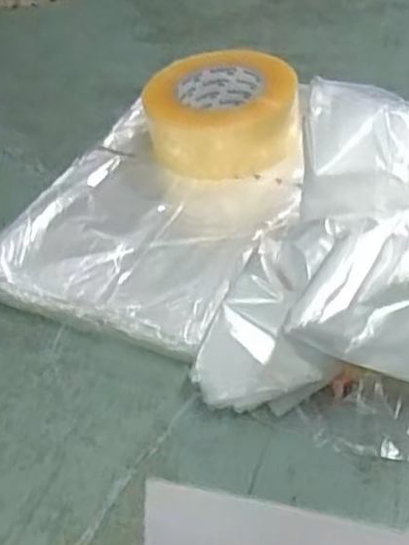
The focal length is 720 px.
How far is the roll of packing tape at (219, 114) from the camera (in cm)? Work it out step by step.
Edges: (145, 114), (298, 114)
Real span ≈ 13.3 cm
Span in the image = 298 - 145 = 153 px
Depth = focal length × real span / span in the image = 720 × 13.3 / 153 = 62.6 cm
